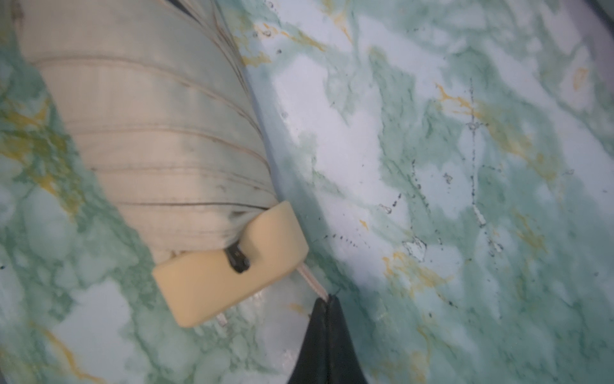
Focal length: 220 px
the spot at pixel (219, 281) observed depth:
6.8 cm
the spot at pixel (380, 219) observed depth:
10.8 cm
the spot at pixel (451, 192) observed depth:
11.0 cm
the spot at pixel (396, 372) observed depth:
10.6 cm
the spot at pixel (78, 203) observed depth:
10.4 cm
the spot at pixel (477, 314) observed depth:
10.9 cm
